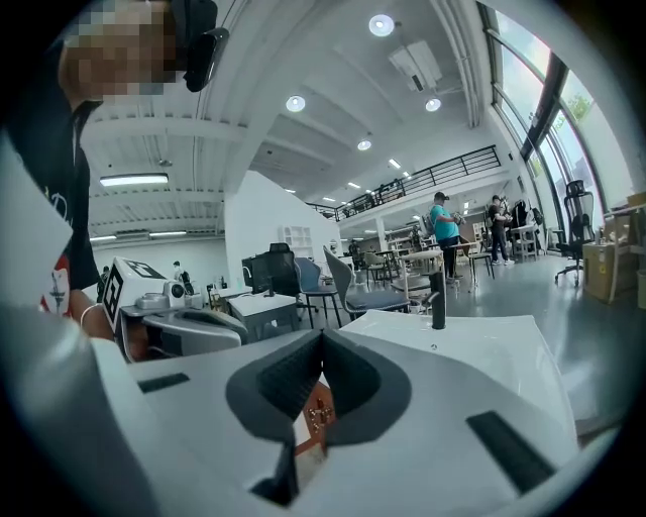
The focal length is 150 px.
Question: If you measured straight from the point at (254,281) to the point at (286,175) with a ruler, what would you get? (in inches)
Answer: Straight line: 256.6 inches.

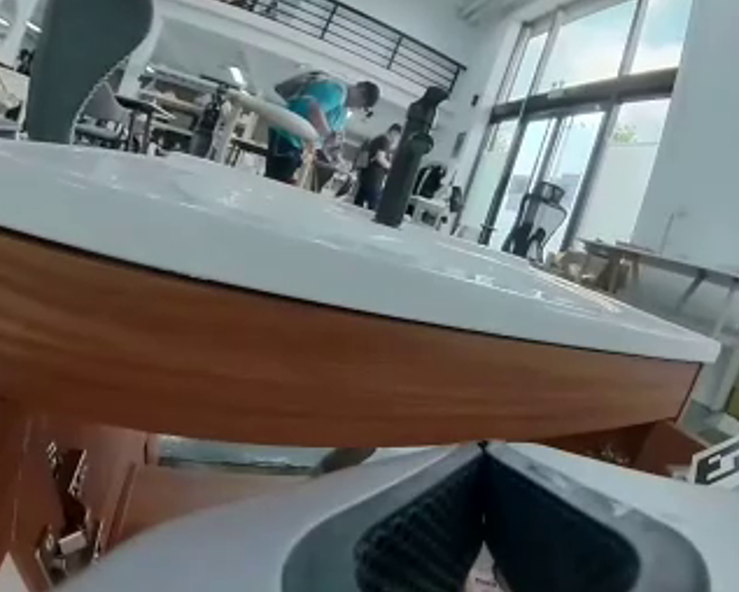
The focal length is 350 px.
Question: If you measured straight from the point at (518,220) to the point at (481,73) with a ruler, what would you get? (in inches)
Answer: Straight line: 153.7 inches.

